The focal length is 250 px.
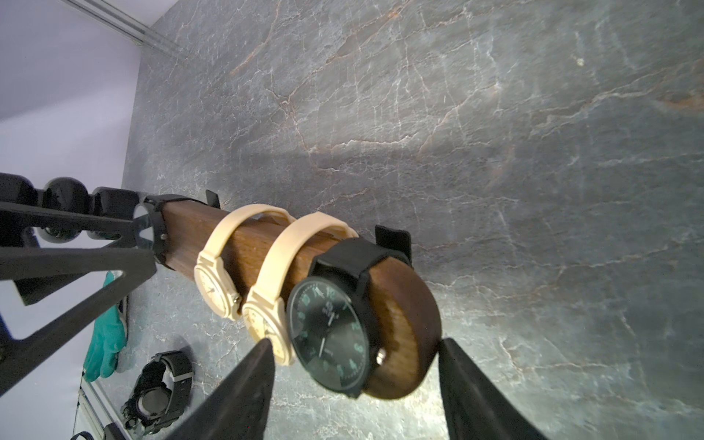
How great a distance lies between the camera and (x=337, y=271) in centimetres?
9.1

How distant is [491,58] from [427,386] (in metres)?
0.19

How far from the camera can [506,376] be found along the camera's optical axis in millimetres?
133

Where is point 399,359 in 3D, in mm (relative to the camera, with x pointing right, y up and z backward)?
(15, -45, -83)

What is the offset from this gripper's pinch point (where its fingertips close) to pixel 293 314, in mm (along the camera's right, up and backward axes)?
(-25, 13, -4)

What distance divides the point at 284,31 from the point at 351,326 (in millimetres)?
299

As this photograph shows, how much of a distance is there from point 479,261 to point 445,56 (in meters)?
0.13

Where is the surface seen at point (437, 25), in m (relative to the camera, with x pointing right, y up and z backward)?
(0.059, 0.124, -0.174)

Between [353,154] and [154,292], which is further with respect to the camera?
[154,292]

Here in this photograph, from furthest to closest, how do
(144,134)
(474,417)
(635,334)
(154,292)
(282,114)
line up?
(144,134) > (154,292) > (282,114) > (635,334) > (474,417)

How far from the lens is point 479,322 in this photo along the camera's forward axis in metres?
0.14

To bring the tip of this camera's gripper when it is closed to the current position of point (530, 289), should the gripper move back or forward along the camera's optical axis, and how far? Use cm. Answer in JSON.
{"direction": "forward", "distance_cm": 3.6}

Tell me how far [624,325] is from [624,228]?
0.134 feet

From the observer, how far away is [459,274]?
5.91 inches

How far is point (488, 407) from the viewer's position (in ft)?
0.20

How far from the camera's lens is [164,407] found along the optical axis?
298 mm

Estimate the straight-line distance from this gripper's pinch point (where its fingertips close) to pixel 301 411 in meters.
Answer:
0.16

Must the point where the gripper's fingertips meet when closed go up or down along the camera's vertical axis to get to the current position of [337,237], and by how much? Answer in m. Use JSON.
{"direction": "up", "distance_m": 0.040}

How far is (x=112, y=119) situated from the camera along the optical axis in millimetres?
545

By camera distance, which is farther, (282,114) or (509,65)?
(282,114)

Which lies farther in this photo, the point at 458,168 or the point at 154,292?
the point at 154,292

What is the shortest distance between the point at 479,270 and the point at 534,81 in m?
0.10

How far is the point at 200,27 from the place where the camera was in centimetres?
39.1

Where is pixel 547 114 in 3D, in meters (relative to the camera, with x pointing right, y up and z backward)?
(0.105, 0.051, -0.134)

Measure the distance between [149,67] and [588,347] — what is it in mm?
746

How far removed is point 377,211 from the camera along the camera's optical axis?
18.5 centimetres

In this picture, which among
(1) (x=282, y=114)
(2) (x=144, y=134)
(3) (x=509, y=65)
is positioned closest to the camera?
(3) (x=509, y=65)
